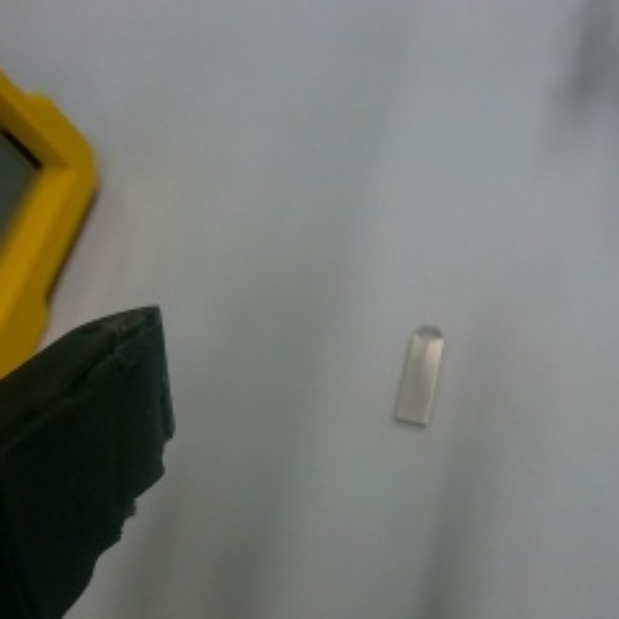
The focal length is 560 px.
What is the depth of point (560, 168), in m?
0.247
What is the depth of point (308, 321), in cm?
22.9
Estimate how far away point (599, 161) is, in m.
0.246
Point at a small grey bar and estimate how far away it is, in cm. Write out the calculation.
Pixel: (426, 341)
Edge pixels: (411, 421), (430, 325)
Span in the image = sqrt((430 - 411)^2 + (421 - 325)^2) = 98 px
Physical span: about 3.9 cm
Depth = focal length * physical span / span in the image = 560 * 3.9 / 98 = 22.3 cm
